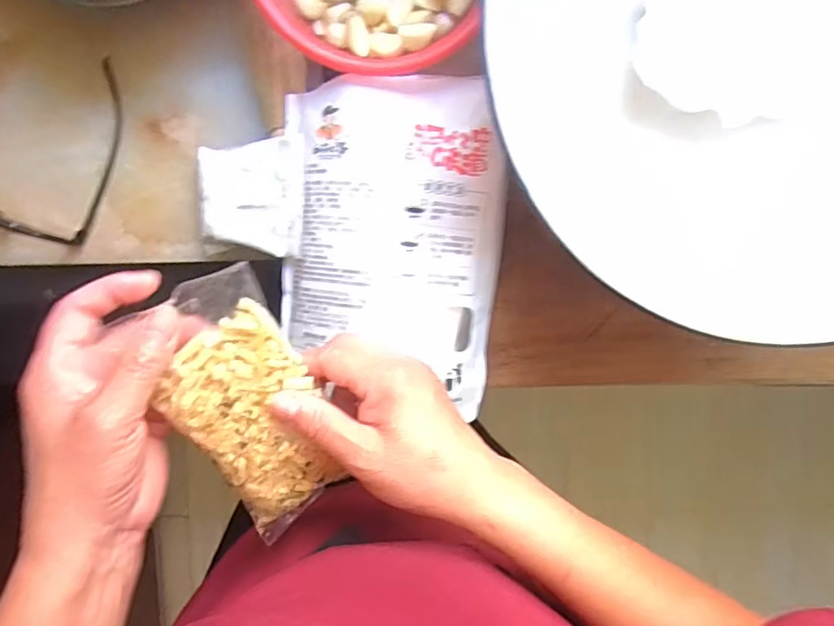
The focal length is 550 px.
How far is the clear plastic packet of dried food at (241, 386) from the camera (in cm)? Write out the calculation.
Opposite edges: (173, 290), (305, 507)
Physical size ≈ 13.5 cm
Apparent size = sqrt((305 - 173)^2 + (507 - 290)^2) = 254 px
Depth = focal length * physical size / apparent size = 550 * 13.5 / 254 = 29.2 cm
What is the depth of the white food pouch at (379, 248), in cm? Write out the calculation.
Opposite edges: (475, 77), (467, 421)
Physical size ≈ 24.2 cm
Apparent size = sqrt((475 - 467)^2 + (421 - 77)^2) = 344 px
Depth = focal length * physical size / apparent size = 550 * 24.2 / 344 = 38.7 cm
